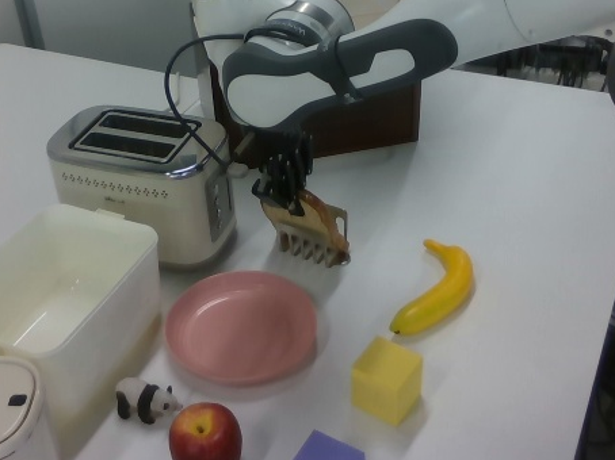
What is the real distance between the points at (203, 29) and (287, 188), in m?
0.26
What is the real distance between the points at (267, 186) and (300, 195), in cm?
9.1
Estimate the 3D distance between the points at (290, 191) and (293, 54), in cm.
30.5
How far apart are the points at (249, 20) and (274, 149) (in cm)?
18.2
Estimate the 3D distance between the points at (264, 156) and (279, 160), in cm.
2.8
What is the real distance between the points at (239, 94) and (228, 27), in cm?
11.1
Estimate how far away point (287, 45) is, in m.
0.85
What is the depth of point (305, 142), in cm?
110.8
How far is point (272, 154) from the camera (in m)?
1.03
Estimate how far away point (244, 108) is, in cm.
85.1
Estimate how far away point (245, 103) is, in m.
0.84
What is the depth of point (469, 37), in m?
0.73
